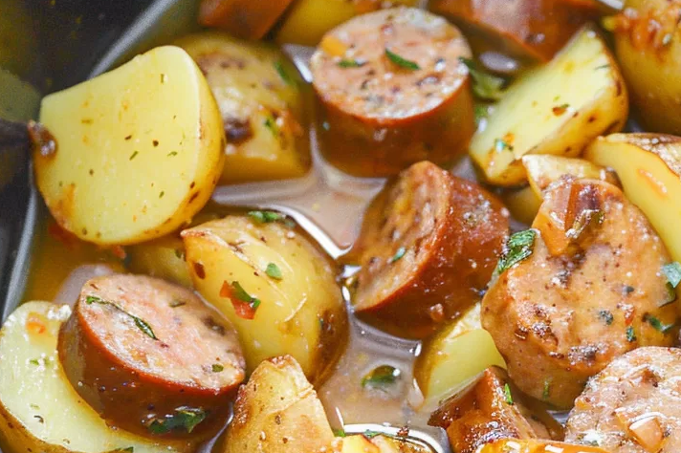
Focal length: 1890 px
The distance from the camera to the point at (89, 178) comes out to 13.6 inches.
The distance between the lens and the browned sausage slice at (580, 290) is 12.9 inches.
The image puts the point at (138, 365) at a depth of 12.5 inches.
